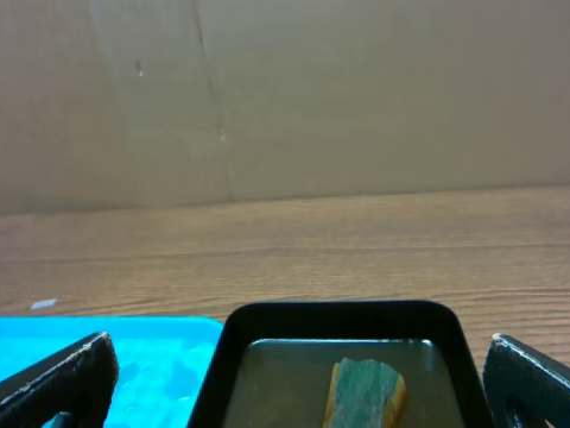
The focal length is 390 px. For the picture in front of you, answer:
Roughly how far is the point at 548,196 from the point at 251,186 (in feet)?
1.51

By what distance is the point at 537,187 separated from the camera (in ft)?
1.93

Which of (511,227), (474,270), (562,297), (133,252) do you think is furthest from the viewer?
(133,252)

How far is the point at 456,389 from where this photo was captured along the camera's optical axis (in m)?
0.28

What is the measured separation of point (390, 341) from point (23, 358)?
0.35 m

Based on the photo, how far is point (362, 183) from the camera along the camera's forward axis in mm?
631

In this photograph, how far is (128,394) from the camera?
1.052 ft

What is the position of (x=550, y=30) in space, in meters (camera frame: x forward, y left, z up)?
(0.496, -0.355, 0.245)

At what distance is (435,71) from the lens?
0.54m

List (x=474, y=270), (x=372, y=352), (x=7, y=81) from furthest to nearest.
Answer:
(x=7, y=81) → (x=474, y=270) → (x=372, y=352)

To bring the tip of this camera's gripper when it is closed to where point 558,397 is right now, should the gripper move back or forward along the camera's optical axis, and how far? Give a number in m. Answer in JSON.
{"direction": "back", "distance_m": 0.028}

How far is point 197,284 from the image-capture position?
458 millimetres

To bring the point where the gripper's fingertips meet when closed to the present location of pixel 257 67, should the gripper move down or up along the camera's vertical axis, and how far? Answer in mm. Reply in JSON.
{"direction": "up", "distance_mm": 248}

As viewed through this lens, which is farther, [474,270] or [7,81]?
[7,81]

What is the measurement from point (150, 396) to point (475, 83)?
555 millimetres

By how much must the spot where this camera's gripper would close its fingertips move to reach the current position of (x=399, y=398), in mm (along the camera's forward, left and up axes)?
(168, -76, -93)

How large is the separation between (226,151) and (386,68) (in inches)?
10.87

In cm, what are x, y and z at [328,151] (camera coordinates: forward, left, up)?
(61.0, -6.9, 9.9)

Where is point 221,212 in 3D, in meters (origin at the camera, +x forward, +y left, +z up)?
(0.638, 0.104, 0.003)

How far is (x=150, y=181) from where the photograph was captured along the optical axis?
671 mm

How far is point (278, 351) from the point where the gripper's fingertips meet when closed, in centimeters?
26.0

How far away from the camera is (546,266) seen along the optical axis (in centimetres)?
40.7

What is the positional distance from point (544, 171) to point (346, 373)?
1.691ft

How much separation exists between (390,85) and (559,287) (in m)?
0.34

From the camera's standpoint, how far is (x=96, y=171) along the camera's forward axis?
673 millimetres

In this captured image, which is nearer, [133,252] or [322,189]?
[133,252]

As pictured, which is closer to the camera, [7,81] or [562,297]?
[562,297]
